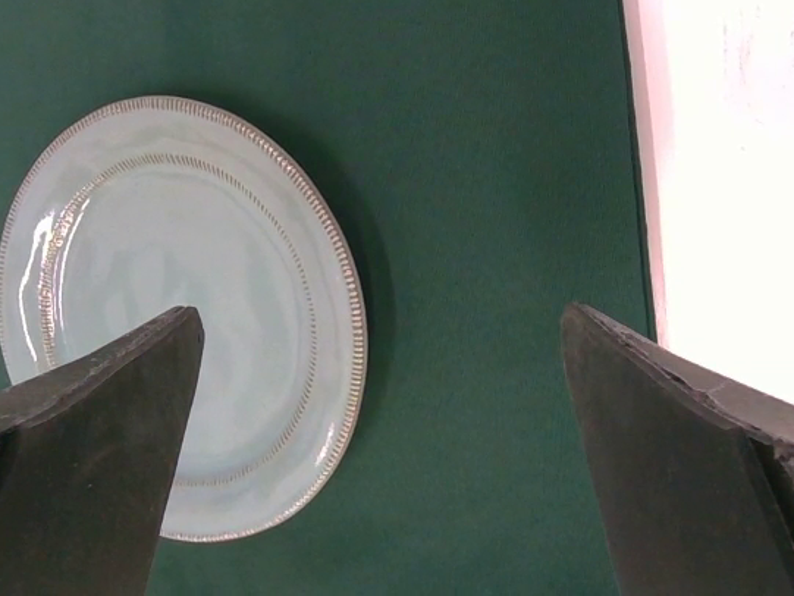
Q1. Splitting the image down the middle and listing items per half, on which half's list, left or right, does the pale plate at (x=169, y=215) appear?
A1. Left.

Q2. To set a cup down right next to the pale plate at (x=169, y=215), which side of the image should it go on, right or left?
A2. Left.

